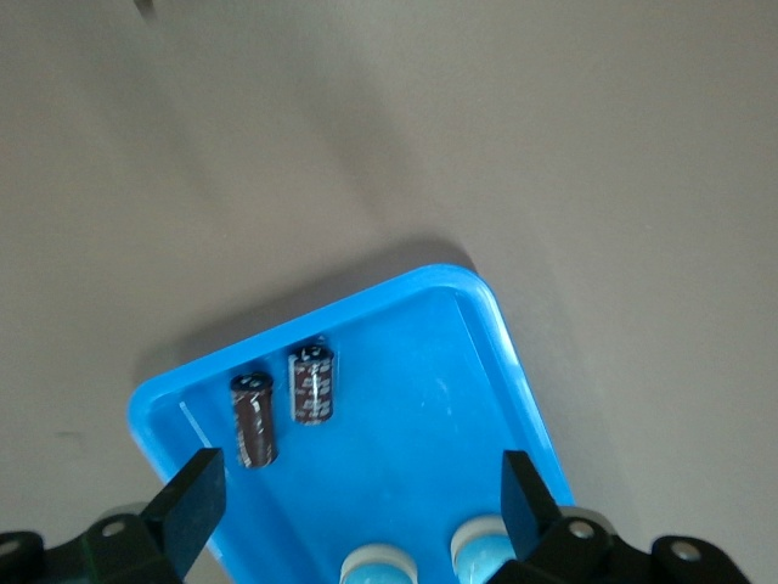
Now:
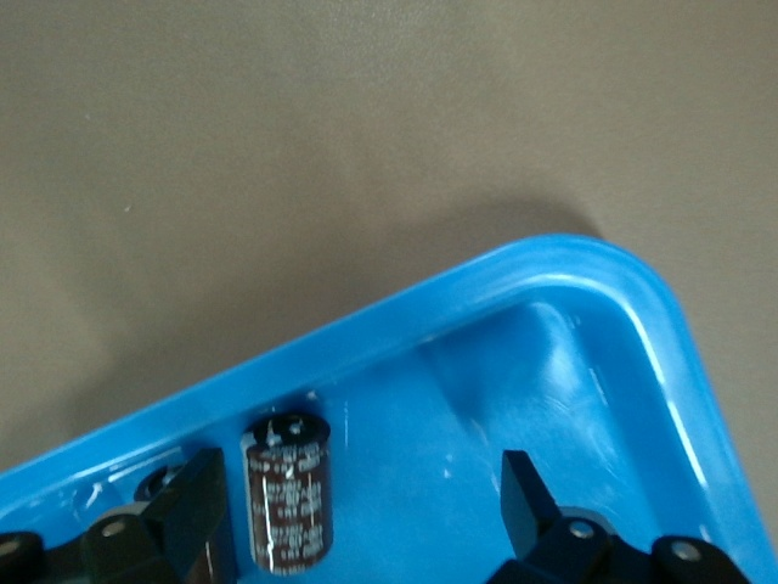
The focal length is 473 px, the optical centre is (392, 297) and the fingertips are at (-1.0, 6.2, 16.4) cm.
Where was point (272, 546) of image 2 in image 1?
[305, 410]
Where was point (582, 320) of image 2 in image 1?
[459, 301]
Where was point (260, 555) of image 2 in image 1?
[298, 415]
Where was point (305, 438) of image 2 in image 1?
[323, 356]
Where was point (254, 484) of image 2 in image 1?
[297, 378]
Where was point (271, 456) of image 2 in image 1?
[306, 365]
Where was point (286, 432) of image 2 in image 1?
[311, 354]
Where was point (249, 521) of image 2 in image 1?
[292, 399]
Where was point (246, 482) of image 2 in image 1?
[291, 378]
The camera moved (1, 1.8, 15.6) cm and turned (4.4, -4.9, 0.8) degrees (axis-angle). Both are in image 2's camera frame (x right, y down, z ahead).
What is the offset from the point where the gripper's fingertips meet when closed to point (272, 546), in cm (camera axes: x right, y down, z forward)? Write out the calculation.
Match in image 1: (305, 410)
Lens distortion: small
Without the rotation = (305, 410) rotated by (-4.4, 4.9, -0.8) degrees = (347, 449)
Parallax in y = 449 − 546 = -97 px
Pixels from centre = 449 − 297 = 152 px
Depth = (focal length × move down − pixels from centre × move ahead) / parallax = (473 × 1.8 − 152 × 15.6) / (-97) = (851.4 − 2371.2) / (-97) = -1519.8 / (-97) = 15.7 cm
Right of the camera = (x − centre x) × depth / focal length = (272 − 392) × 15.7 / 473 = -4.0 cm
Down from the camera = (y − centre y) × depth / focal length = (546 − 297) × 15.7 / 473 = 8.3 cm
From the fingertips = (right, down, depth) − fingertips = (-4.0, 8.3, 15.7) − (-1.0, 6.2, 16.4) = (-3.0, 2.1, -0.7) cm
Between the fingers? no
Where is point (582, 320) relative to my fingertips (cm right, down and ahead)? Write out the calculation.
Match in image 1: (459, 301)
Lens distortion: small
Without the rotation = (459, 301) rotated by (-4.4, 4.9, -0.8) degrees = (502, 337)
Parallax in x = 502 − 582 = -80 px
Pixels from centre = 502 − 392 = 110 px
Depth = (focal length × move right − pixels from centre × move ahead) / parallax = (473 × 1 − 110 × 15.6) / (-80) = (473 − 1716) / (-80) = -1243 / (-80) = 15.5 cm
Right of the camera = (x − centre x) × depth / focal length = (582 − 392) × 15.5 / 473 = 6.2 cm
Down from the camera = (y − centre y) × depth / focal length = (320 − 297) × 15.5 / 473 = 0.8 cm
From the fingertips = (right, down, depth) − fingertips = (6.2, 0.8, 15.5) − (-1.0, 6.2, 16.4) = (7.2, -5.4, -0.9) cm
Between the fingers? no
